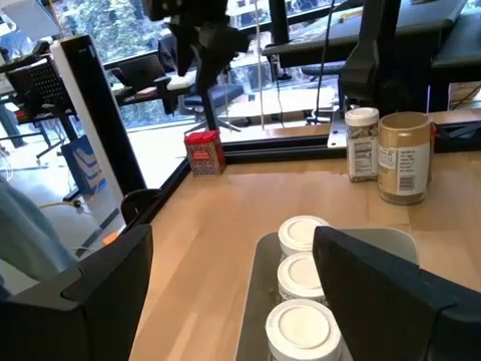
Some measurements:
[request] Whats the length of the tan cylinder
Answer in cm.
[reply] 12.0
